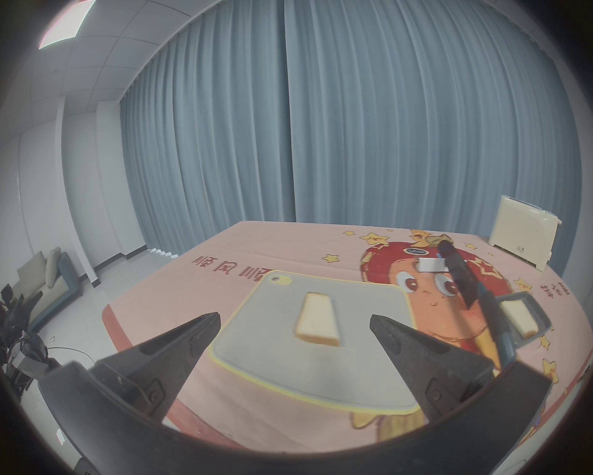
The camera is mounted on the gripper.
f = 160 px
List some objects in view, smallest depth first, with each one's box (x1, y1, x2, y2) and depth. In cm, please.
1. grey cutting board: [211, 271, 418, 414], 17.6 cm
2. bread slice: [295, 292, 341, 347], 18.8 cm

